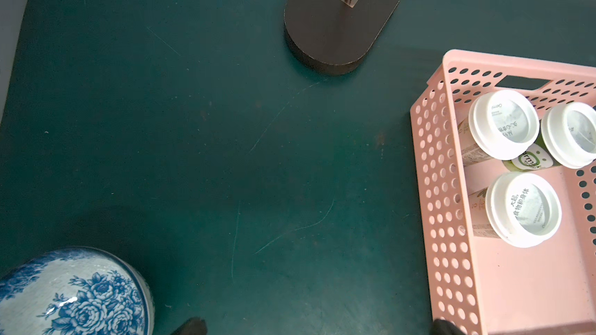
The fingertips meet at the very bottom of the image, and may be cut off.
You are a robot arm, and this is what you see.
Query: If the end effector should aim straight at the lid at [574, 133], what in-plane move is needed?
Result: Right: 0.286 meters, then up: 0.034 meters.
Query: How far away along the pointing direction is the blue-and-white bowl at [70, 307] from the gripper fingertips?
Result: Around 0.081 meters.
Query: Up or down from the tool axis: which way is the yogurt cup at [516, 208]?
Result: Down.
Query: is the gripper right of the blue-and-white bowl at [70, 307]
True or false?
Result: True.
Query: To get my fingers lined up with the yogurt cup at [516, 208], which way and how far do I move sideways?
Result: Right: 0.201 meters.
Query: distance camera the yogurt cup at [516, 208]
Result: Around 0.238 meters.
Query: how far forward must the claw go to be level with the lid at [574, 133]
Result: Around 0.202 meters.
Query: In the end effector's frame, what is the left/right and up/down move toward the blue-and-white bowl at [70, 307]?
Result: Left: 0.218 meters, then down: 0.083 meters.
